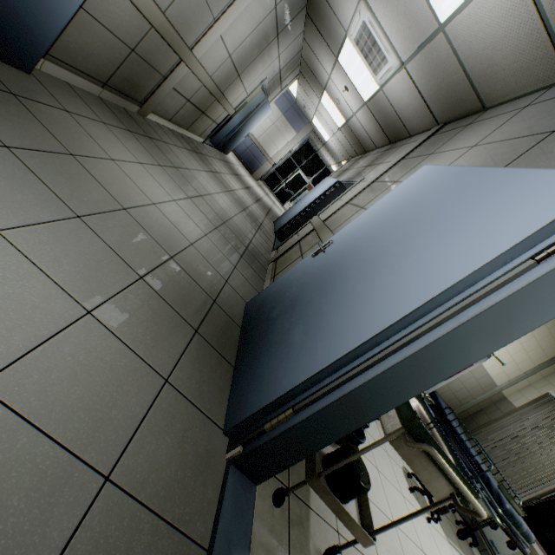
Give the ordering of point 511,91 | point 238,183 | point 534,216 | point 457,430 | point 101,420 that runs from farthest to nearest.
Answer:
point 238,183 > point 457,430 > point 511,91 > point 534,216 > point 101,420

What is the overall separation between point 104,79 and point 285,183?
41.9 feet

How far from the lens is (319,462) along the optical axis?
1634mm

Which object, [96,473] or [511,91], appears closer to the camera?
[96,473]

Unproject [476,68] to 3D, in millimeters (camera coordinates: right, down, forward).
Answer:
(2058, -2165, 2869)

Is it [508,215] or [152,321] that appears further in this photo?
[152,321]

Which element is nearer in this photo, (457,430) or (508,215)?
(508,215)

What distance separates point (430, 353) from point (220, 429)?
1140mm

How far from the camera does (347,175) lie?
22.8ft

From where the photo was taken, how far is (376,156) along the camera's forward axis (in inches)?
239

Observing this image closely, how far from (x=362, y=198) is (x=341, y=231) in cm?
174

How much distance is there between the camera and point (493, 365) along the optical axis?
5.26 m

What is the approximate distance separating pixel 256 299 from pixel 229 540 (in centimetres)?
175

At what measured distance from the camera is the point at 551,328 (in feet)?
16.3

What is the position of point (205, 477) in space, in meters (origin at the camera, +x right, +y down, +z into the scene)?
(-0.33, 0.91, 1.26)

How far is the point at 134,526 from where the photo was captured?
938 millimetres

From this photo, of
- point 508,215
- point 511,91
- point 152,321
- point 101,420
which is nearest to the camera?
point 101,420

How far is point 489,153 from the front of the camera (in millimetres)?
2191

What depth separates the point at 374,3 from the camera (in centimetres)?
353

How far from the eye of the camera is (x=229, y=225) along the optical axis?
429 centimetres

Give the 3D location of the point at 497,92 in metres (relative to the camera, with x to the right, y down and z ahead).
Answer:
(2.26, -1.90, 2.85)

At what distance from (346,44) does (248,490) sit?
6284 mm

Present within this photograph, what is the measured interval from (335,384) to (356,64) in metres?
5.78
